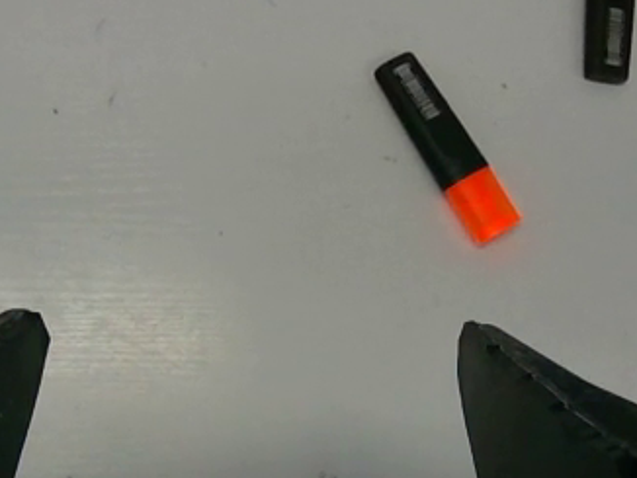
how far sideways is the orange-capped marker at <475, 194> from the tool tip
For the orange-capped marker at <475, 194>: 10.2 centimeters right.
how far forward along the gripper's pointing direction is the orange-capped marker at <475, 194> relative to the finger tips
17.9 centimeters forward.
